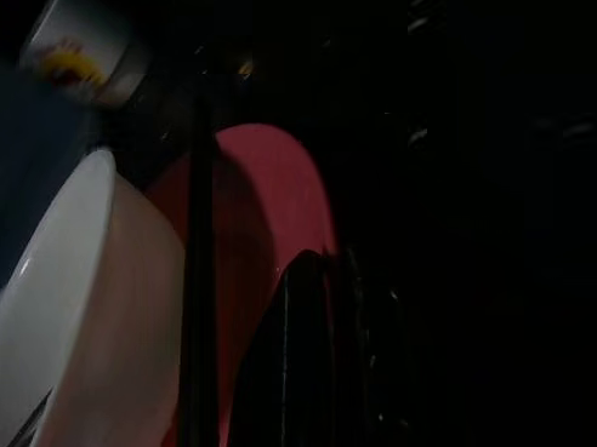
The surface at <328, 254> or the surface at <87, 79>: which one is farther away from the camera? Tell me briefly.
Answer: That would be the surface at <87, 79>.
Could you estimate how far the surface at <153, 353> is from the camera in millimeters? Tell me briefly.
Answer: 122 mm or so.
Please report the distance between the lens and the surface at <138, 401>. [millimeters] Tell me briefly.
Answer: Maybe 118 mm.
How far back from the lens is the surface at <233, 148> in millimeters? Tell me briefly.
Answer: Roughly 167 mm.
Can you tell how far the surface at <64, 389> is from the camera in millimeters? Tell me briefly.
Answer: Around 100 mm.
What's the distance to the surface at <252, 168> from the camera position in millimeters? Tell me briefly.
Answer: It's about 161 mm away.
How far does the surface at <87, 79> sit from the surface at <252, 168> in millimeters? Tell me briefly.
Answer: Straight line: 270 mm.
